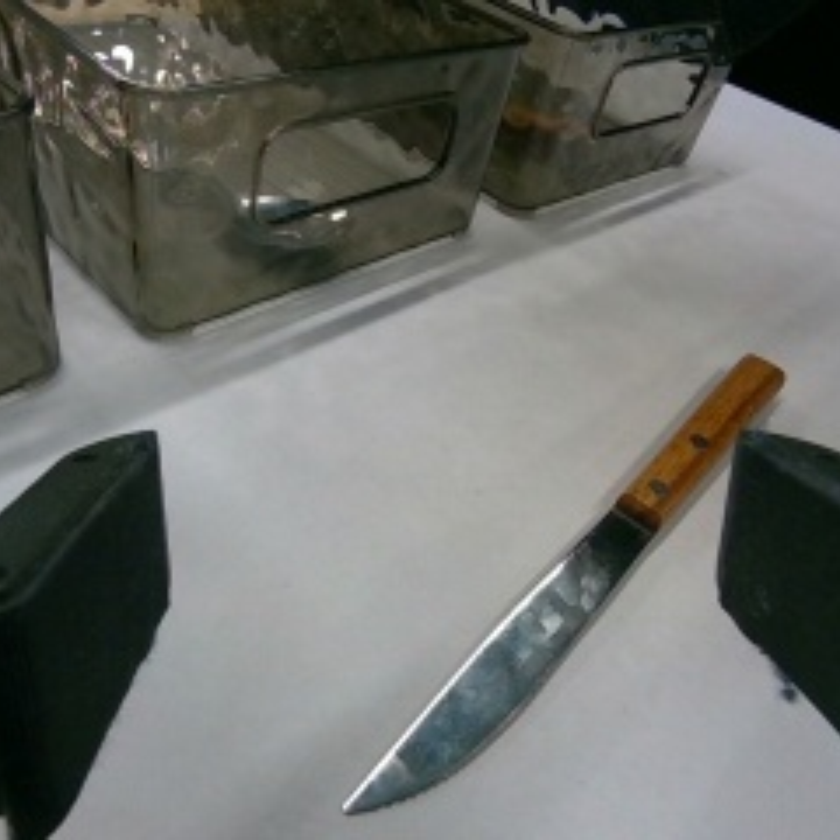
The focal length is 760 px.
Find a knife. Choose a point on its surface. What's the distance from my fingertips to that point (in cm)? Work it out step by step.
Where the fingertips would meet: pixel (449, 471), depth ≈ 11.4 cm
Knife: pixel (491, 691), depth ≈ 16.5 cm
Forward = object depth − fingertip depth = 16.5 − 11.4 = 5.1 cm
Right of the fingertips ≈ 1.4 cm
Down from the fingertips ≈ 5.1 cm
Distance = √(forward² + right² + down²) = √(5.1² + 1.4² + 5.1²) = 7.3 cm
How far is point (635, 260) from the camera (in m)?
0.321
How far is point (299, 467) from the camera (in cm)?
20.3
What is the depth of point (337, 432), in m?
0.215
